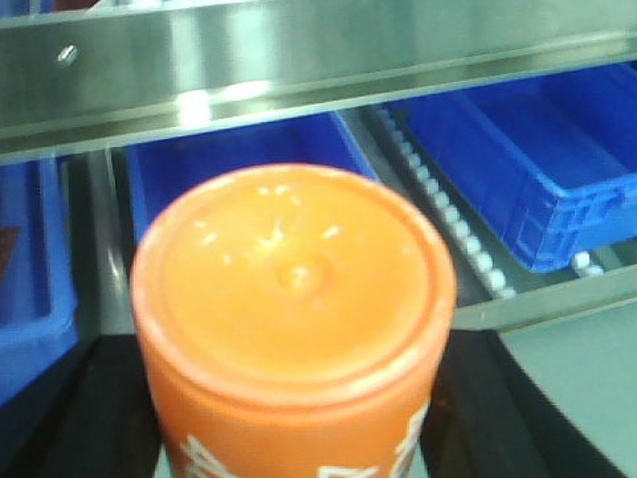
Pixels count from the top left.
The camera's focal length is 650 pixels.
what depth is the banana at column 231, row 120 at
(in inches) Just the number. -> Not visible.
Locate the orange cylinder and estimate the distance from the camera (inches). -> column 293, row 285, 4 inches
